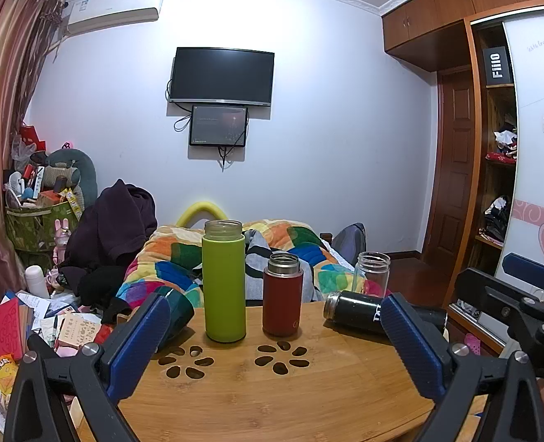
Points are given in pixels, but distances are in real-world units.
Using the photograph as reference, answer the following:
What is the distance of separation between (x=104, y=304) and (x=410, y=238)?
2661 millimetres

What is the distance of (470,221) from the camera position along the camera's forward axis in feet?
3.956

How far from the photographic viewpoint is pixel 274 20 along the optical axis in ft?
5.216

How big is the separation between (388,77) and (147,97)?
2.087 meters

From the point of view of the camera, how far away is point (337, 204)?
210.5 centimetres

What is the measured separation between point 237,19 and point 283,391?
7.316 ft

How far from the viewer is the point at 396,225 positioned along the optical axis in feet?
7.593

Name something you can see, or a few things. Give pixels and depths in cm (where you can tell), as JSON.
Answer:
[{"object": "wardrobe", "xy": [495, 163]}, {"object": "round bamboo table", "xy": [276, 402], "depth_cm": 23.9}, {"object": "dark teal cup", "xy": [177, 315], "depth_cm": 32.9}, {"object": "black cup", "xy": [358, 312], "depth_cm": 37.3}, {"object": "clear glass cup", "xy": [372, 272]}, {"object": "shorter red cup", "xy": [282, 296], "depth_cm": 36.3}]

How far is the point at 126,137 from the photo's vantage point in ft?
5.226

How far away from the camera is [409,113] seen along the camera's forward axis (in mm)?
2067

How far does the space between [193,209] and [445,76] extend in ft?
9.048

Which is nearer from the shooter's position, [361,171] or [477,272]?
[477,272]

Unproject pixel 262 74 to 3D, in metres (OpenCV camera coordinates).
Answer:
(-0.072, -1.079, 1.647)

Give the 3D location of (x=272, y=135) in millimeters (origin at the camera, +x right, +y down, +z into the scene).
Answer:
(3, -650, 1847)

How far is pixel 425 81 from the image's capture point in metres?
2.024

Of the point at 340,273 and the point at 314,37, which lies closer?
the point at 340,273

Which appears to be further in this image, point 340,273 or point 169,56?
point 169,56

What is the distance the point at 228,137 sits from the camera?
1.716m
